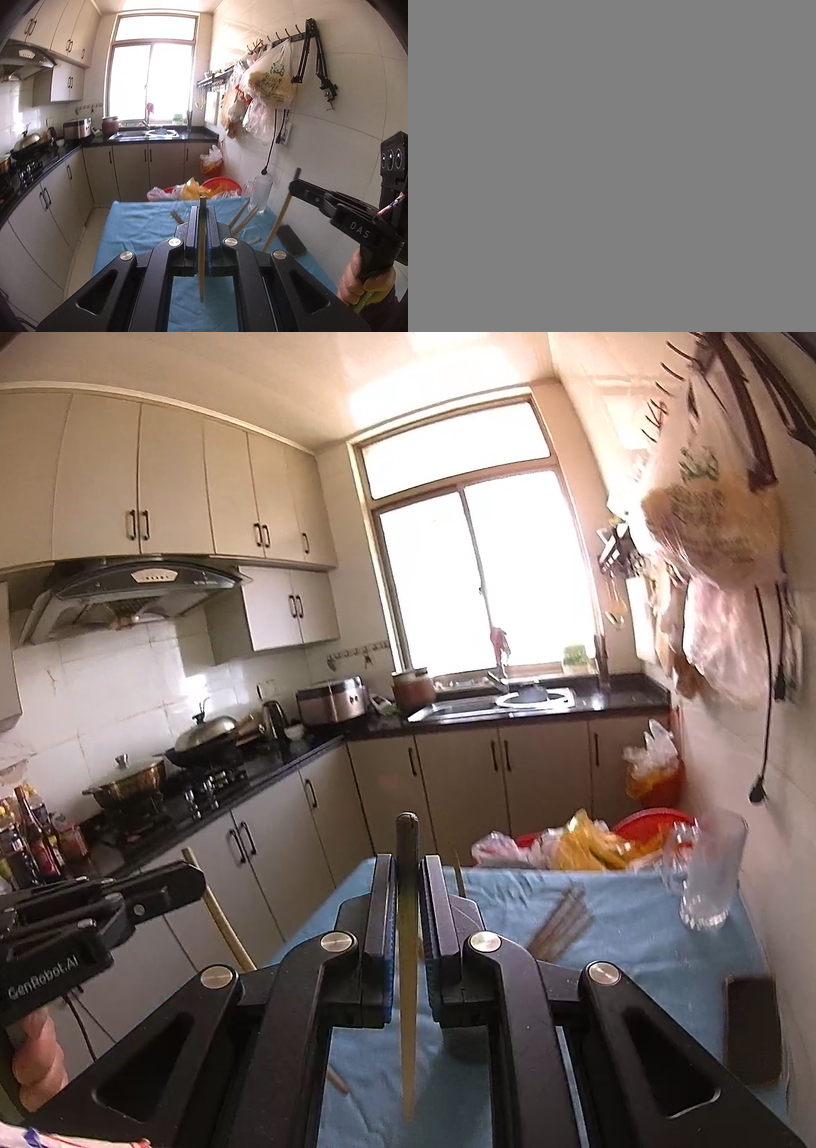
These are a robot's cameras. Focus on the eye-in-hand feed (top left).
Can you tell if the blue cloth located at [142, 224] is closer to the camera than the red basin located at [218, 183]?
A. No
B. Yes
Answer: B.
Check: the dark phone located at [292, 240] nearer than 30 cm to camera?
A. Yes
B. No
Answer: B.
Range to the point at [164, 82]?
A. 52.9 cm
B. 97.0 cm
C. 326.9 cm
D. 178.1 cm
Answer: D.
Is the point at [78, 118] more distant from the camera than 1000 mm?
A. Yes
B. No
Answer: A.
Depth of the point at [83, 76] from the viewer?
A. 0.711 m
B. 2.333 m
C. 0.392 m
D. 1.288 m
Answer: D.
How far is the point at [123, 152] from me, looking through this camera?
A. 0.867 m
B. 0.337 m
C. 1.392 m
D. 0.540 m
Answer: C.
